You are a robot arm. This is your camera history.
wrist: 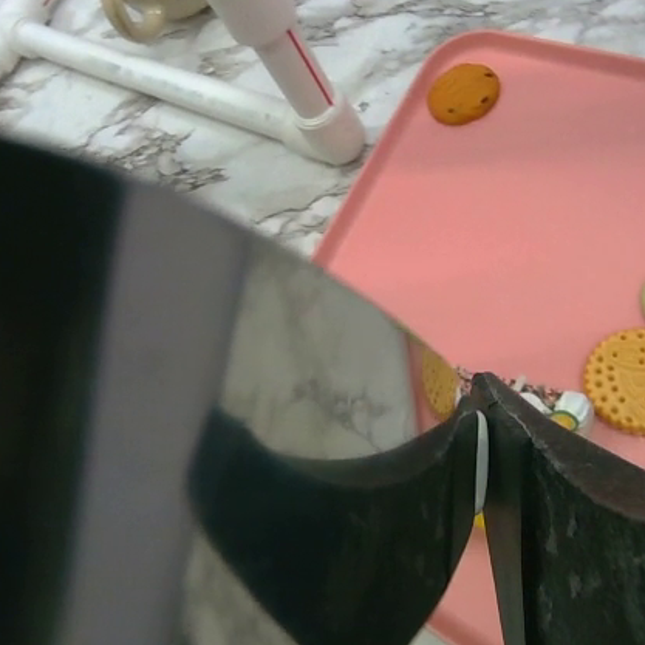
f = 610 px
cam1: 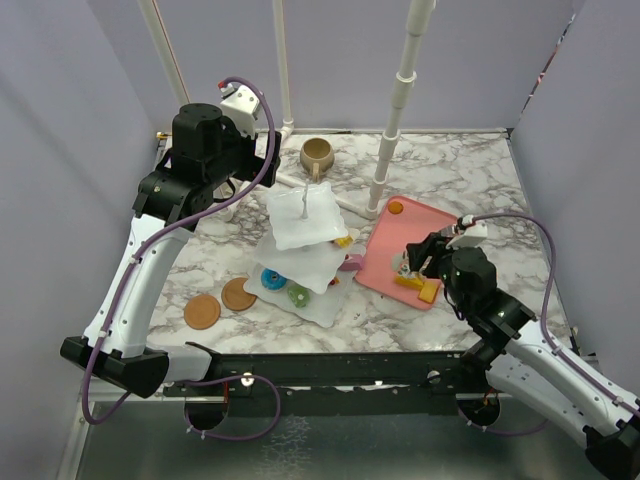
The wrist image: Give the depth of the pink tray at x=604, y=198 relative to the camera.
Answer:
approx. 317 millimetres
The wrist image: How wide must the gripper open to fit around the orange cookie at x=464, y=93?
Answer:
approx. 44 millimetres
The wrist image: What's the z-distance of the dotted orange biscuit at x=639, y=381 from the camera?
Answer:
approx. 271 millimetres
